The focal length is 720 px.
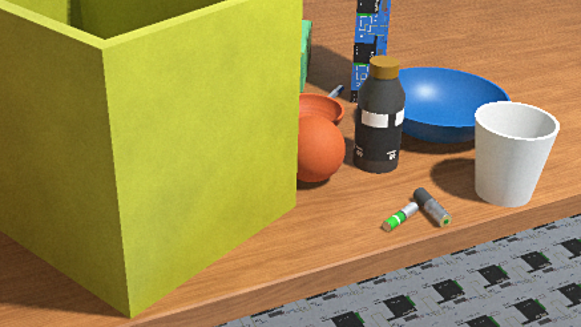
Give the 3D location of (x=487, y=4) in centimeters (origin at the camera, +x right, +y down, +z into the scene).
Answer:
(34.5, -27.8, 124.2)

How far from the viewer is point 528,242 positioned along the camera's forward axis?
2226mm

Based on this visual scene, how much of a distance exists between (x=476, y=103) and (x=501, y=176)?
7.86 inches

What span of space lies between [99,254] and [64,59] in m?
0.156

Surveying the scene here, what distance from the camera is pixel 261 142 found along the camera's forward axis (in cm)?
61.4

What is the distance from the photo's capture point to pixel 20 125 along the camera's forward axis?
553mm

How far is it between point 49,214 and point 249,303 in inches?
6.84

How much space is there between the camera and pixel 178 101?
20.36 inches

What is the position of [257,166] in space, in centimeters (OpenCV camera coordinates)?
(-2.8, 0.3, 62.2)

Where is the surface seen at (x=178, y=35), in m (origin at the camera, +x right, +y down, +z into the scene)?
(-0.076, -0.088, 0.494)

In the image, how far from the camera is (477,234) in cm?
68.7

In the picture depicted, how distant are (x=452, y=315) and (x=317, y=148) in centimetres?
138.3

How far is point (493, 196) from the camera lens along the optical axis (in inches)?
27.52

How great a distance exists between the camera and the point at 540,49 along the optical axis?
41.90 inches

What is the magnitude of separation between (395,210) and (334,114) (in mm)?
183

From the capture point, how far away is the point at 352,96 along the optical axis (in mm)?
886

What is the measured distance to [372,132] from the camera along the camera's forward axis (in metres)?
0.725

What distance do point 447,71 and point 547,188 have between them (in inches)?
8.48
